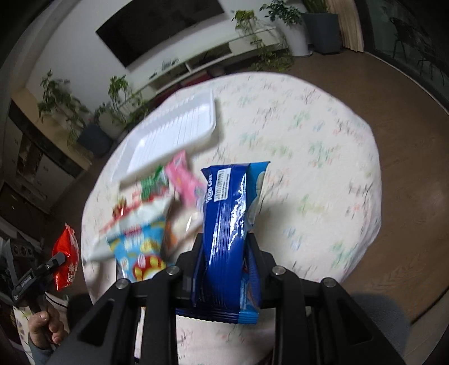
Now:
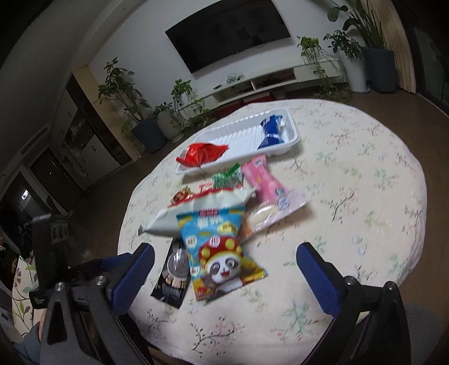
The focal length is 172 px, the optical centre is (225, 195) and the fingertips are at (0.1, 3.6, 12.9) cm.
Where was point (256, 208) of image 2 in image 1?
[180, 213]
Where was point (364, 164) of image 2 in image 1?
[296, 139]
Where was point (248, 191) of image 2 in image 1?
[167, 198]
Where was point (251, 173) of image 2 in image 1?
[172, 175]
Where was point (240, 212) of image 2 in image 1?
[160, 225]
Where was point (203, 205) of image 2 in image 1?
[128, 224]
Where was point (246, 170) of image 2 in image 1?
[168, 171]
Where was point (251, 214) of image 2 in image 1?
[175, 221]
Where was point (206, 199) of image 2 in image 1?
[128, 218]
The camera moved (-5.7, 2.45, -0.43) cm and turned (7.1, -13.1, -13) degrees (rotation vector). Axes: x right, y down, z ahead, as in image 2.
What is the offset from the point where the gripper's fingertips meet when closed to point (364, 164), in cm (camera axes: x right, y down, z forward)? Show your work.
Match in image 1: (296, 139)
Lens distortion: too large to triangulate
Depth by eye ≈ 19.6 cm
Right of the camera ≈ 21.4 cm
Down from the camera ≈ -4.7 cm
Offset = (right, down, depth) - fingertips = (21.4, -4.7, 19.6) - (0.1, 3.6, 12.9) = (21.3, -8.3, 6.7) cm
Between the fingers? no
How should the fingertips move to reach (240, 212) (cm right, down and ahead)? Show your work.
Match in image 1: (160, 225)
Lens distortion: too large to triangulate
Depth by eye ≈ 19.6 cm
Right of the camera = (x - centre x) * depth / focal length = (240 - 225) * 19.6 / 172 = 1.7 cm
Down from the camera = (y - centre y) * depth / focal length = (212 - 195) * 19.6 / 172 = 1.9 cm
Offset = (right, down, depth) - fingertips = (1.7, 1.9, 19.6) - (0.1, 3.6, 12.9) = (1.6, -1.7, 6.7) cm
Between the fingers? no
